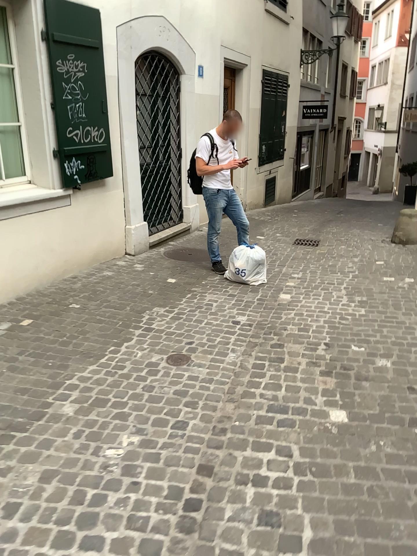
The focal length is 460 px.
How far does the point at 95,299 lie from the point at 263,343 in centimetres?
166

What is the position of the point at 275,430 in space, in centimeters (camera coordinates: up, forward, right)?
(-80, 243, 35)

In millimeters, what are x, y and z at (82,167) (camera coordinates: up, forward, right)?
(1109, 4715, -1288)

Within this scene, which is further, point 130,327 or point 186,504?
point 130,327

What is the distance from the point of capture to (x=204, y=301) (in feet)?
14.0

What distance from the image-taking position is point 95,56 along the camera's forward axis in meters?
4.58

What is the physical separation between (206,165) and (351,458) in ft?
11.1

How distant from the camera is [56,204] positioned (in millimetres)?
4512

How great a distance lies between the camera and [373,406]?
102 inches

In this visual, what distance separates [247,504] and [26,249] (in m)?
3.20

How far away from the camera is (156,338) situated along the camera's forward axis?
349 centimetres

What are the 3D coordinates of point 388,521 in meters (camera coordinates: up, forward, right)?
(-0.96, 1.83, 0.71)

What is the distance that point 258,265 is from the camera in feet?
15.9

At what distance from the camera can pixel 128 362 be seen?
3117 millimetres

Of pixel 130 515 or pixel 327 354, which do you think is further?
pixel 327 354

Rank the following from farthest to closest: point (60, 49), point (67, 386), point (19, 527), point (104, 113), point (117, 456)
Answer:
point (104, 113) > point (60, 49) > point (67, 386) > point (117, 456) > point (19, 527)

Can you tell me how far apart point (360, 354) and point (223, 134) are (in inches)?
109

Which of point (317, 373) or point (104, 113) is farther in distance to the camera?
point (104, 113)

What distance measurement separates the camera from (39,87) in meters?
4.20

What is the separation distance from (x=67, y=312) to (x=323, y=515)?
2.72 m

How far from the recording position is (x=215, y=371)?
3.04m

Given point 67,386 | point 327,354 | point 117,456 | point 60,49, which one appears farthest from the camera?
point 60,49

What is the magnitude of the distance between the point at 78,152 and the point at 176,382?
2.81 m
